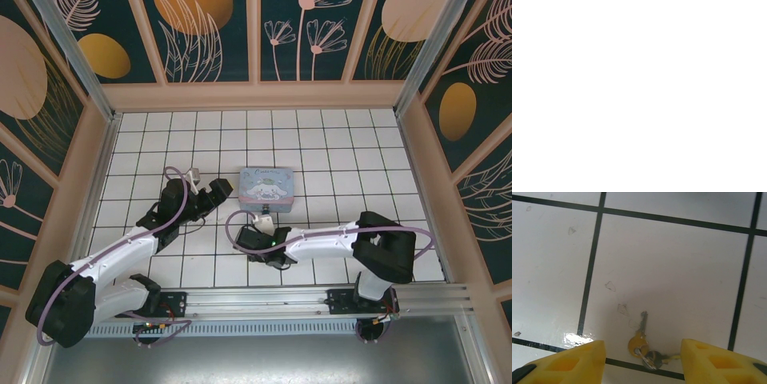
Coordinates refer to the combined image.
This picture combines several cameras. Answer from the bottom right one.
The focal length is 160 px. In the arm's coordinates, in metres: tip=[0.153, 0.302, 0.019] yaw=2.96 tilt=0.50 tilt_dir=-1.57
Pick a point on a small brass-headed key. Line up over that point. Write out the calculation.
Small brass-headed key: at (640, 338)
Going straight down, the gripper lands at: (644, 342)
Offset right in the picture ≈ -0.003 m
Offset up in the picture ≈ 0.002 m
Picture right, in the arm's axes = (cos(yaw), sin(yaw)) = (cos(2.96), sin(2.96)) = (-0.984, 0.181)
Picture up, in the arm's axes = (-sin(yaw), cos(yaw)) = (-0.181, -0.984)
Move = offset right × picture right + offset up × picture up = -0.003 × (-0.984, 0.181) + 0.002 × (-0.181, -0.984) = (0.003, -0.003) m
Goal = tip + move = (0.153, 0.302) + (0.003, -0.003) = (0.156, 0.299) m
Distance to move = √(0.003² + (-0.003)²) = 0.004 m
Lined up before moving (within 0.02 m)? 0.004 < 0.02, so yes
